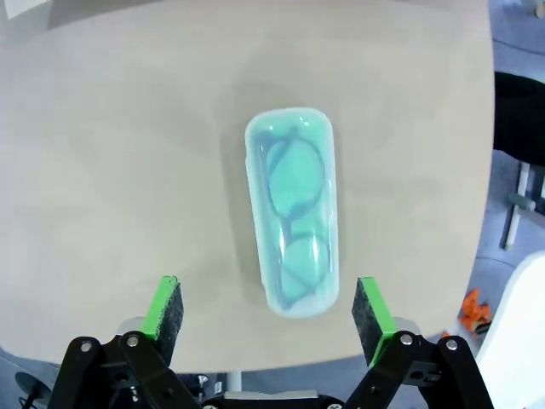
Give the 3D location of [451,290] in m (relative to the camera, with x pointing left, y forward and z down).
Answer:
(-0.197, 0.295, 0.088)

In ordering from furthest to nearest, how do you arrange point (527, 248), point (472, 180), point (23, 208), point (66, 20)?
point (527, 248), point (472, 180), point (23, 208), point (66, 20)

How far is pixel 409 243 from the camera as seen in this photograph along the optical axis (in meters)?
0.27

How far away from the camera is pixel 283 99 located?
0.22m

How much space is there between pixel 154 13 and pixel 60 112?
0.354 ft

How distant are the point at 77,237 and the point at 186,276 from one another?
10.4 cm

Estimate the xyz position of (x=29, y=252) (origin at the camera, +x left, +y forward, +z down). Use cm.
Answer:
(23.6, 23.1, 4.1)

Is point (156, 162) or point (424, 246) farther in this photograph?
point (424, 246)

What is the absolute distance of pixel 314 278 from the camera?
9.13 inches

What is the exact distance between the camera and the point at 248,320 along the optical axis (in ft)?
0.90

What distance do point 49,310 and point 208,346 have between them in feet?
0.57

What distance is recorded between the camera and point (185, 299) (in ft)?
0.86

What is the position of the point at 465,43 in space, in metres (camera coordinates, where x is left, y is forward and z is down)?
(-0.173, 0.211, -0.151)

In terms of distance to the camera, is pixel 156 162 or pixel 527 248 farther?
pixel 527 248

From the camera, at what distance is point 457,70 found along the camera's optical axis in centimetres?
21.9

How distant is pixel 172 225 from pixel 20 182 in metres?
0.15

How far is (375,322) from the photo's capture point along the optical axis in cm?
10.6

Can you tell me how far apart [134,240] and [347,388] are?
1913 mm

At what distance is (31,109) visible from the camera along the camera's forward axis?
19.3 centimetres

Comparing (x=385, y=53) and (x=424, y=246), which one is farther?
(x=424, y=246)

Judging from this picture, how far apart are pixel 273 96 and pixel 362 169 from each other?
0.09 metres

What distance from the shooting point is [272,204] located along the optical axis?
0.21m

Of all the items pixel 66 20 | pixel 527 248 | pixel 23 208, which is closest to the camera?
pixel 66 20
